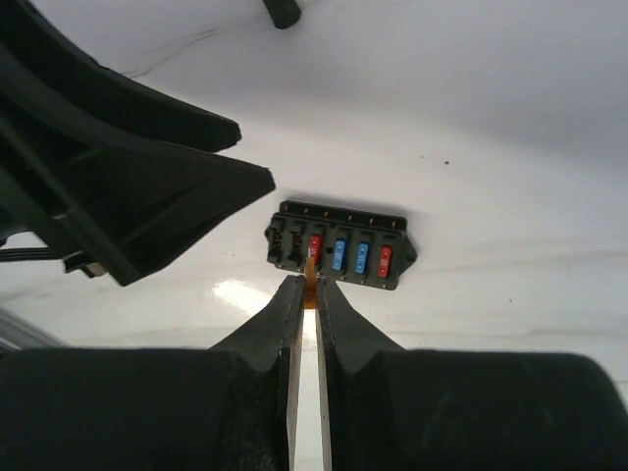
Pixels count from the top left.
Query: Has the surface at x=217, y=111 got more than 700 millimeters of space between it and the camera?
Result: no
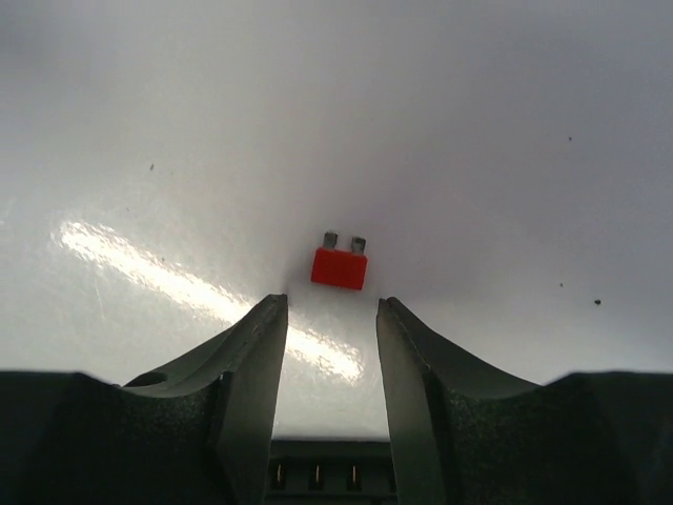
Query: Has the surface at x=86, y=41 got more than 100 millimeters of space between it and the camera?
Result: yes
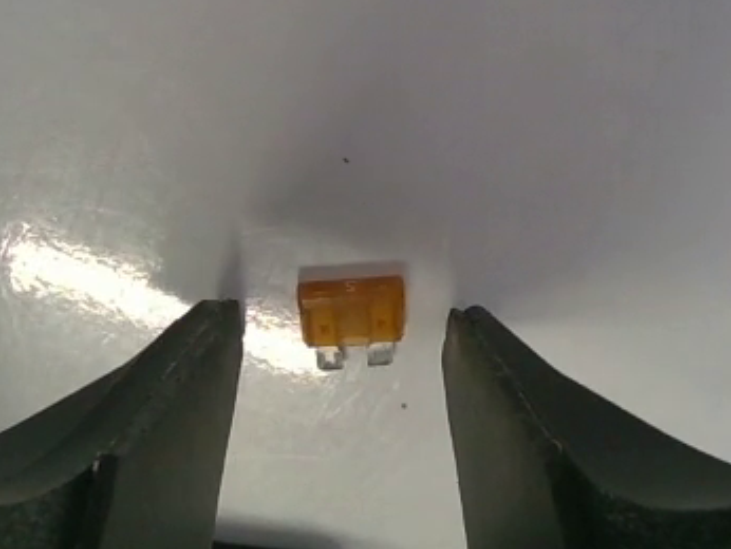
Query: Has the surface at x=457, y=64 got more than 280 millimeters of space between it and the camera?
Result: no
